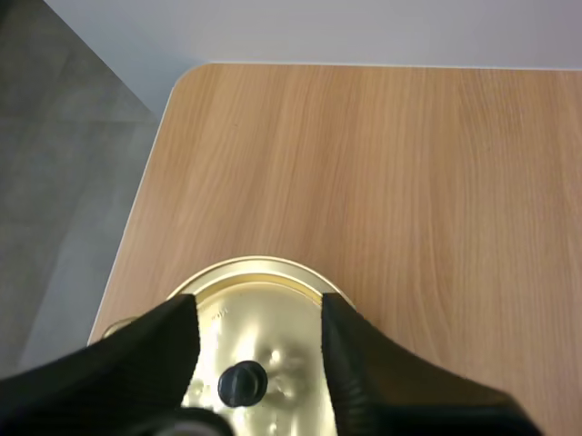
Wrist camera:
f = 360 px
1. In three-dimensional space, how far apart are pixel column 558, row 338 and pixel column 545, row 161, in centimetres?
15.7 centimetres.
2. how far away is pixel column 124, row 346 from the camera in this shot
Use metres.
0.078 metres.
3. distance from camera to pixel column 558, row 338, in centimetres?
27.6 centimetres.
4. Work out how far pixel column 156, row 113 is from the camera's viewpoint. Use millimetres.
569 millimetres.
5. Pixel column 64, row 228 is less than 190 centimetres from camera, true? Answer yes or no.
Yes.
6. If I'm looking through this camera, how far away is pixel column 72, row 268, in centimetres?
125.8 centimetres.
